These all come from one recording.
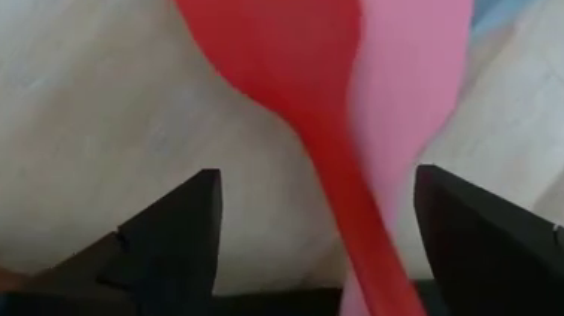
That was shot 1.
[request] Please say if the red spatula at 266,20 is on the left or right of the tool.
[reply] Left.
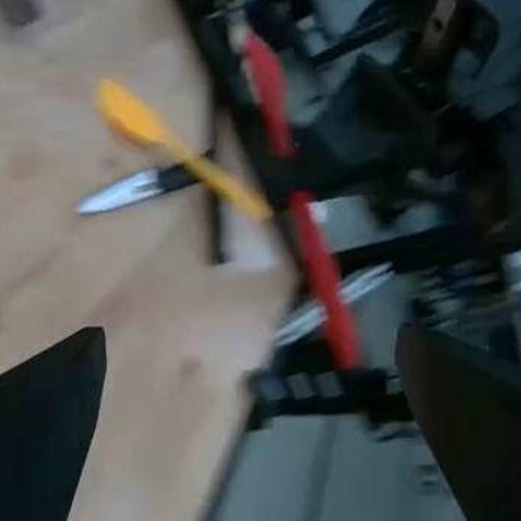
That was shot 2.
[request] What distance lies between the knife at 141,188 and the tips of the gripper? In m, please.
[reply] 0.30 m.
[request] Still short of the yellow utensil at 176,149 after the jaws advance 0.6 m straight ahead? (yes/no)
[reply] No.
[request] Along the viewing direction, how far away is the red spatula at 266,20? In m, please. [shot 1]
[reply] 0.11 m.
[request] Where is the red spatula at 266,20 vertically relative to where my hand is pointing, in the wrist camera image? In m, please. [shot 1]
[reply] Up 0.04 m.
